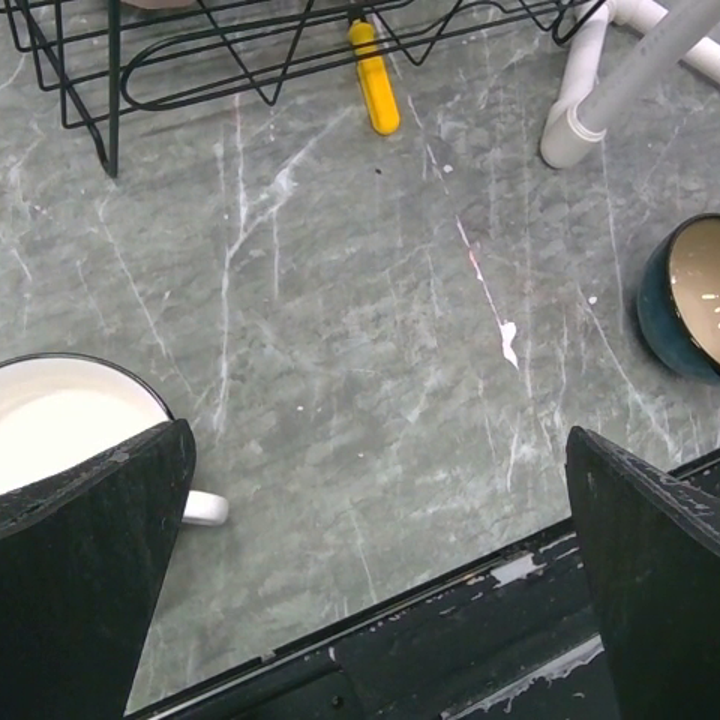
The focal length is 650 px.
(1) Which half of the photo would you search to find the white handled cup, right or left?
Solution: left
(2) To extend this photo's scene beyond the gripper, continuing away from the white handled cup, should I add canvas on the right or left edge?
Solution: right
